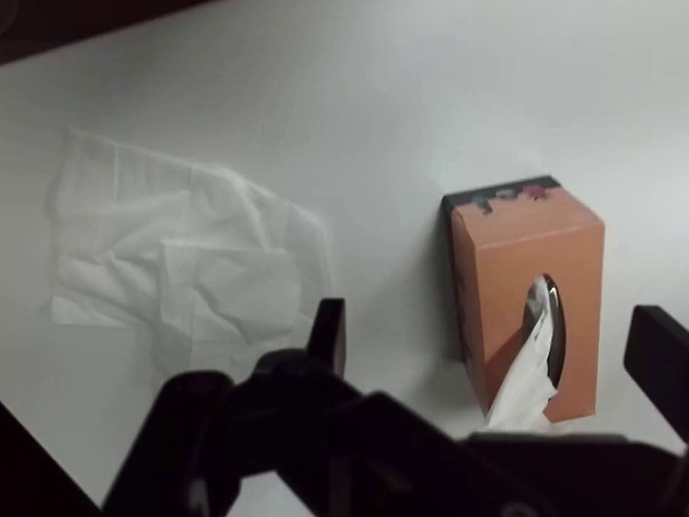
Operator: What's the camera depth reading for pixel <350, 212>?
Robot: about 545 millimetres
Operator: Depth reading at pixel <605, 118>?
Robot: about 512 millimetres
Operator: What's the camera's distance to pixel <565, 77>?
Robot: about 491 millimetres
